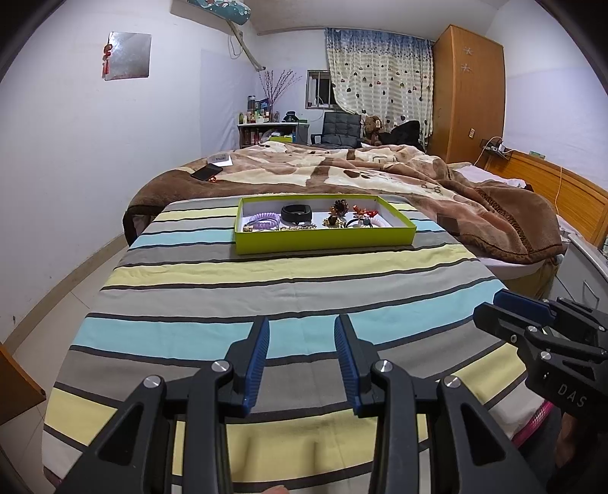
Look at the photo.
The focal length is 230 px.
Of pixel x=258, y=154 and the striped cloth at pixel x=265, y=289, the shallower in depth is the striped cloth at pixel x=265, y=289.
The phone at pixel x=206, y=172 lies at roughly 89.3 cm from the camera.
The lime-green shallow box at pixel x=323, y=239 sits 32.1 cm from the camera.
Straight-line distance, the brown blanket at pixel x=399, y=171 to pixel x=165, y=337: 123.9 cm.
The lime-green shallow box at pixel x=323, y=239 and the striped cloth at pixel x=265, y=289 sit about 11.3 cm from each other.
For the brown blanket at pixel x=399, y=171 versus pixel x=462, y=242, closer to the camera is pixel x=462, y=242.
